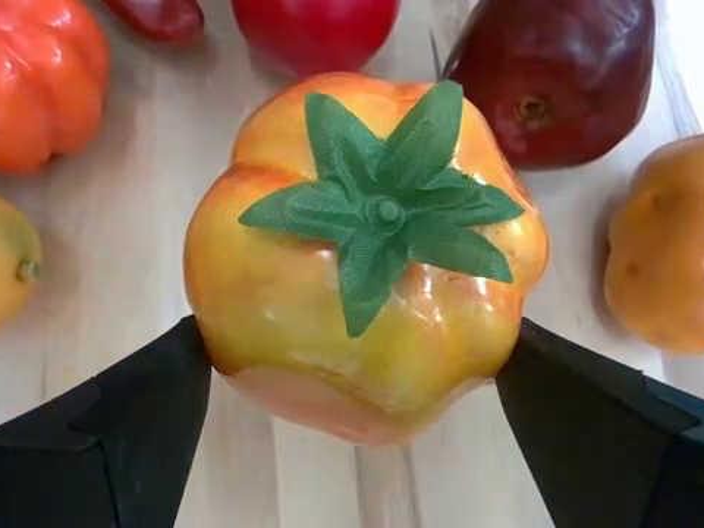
By my estimate, the orange-yellow tomato at (364, 250) is 81mm from the camera.
Looking through the camera, point (503, 308) is about 88mm away.
Measured from the camera, point (418, 357) is 83mm away.
Point (607, 200) is farther from the camera than point (662, 330) by 45mm.
